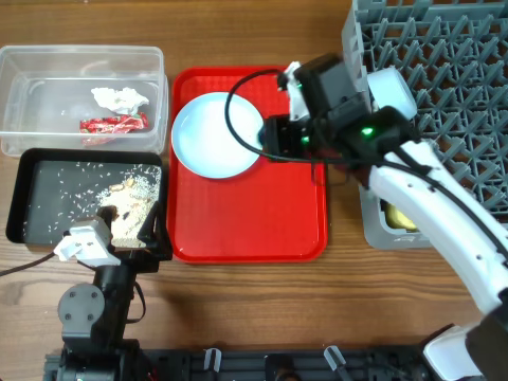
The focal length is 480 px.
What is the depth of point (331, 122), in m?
0.560
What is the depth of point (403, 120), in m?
0.520
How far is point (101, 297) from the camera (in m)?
0.587
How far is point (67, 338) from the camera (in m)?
0.567
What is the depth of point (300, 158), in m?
0.683
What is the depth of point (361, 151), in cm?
50.6
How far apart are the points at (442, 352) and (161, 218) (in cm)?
43.4
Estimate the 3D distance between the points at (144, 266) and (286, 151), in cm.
26.1
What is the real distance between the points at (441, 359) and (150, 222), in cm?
43.8
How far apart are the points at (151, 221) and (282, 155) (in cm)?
21.0
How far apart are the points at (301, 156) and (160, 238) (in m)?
0.244
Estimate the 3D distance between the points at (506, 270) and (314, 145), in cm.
28.9
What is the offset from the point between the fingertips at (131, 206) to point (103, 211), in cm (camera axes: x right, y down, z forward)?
-4.7, 0.7, 0.9
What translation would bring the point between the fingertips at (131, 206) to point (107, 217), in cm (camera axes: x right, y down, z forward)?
-4.3, 1.7, 1.7
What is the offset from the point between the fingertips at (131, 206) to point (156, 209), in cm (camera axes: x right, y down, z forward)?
4.5, 0.2, -3.3
